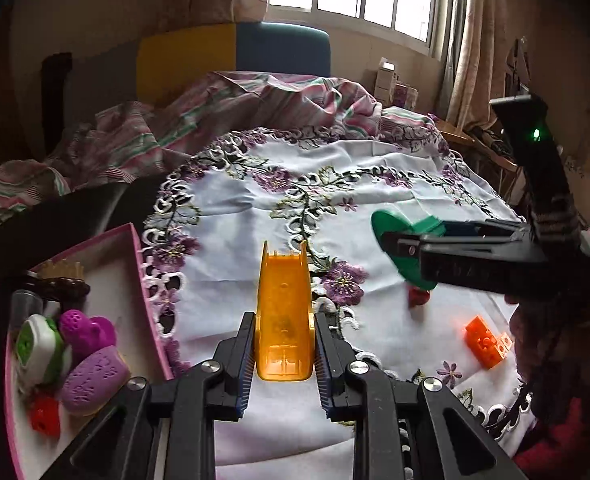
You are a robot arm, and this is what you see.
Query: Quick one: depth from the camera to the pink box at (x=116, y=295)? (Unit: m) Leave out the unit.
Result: 0.195
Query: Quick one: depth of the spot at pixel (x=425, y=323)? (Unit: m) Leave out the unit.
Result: 0.218
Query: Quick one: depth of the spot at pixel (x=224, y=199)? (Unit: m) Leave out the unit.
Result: 0.332
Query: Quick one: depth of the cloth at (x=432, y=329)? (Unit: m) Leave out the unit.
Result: 0.212
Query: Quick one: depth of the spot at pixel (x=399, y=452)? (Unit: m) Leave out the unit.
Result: 0.038
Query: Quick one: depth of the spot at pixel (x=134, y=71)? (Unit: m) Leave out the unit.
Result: 0.596
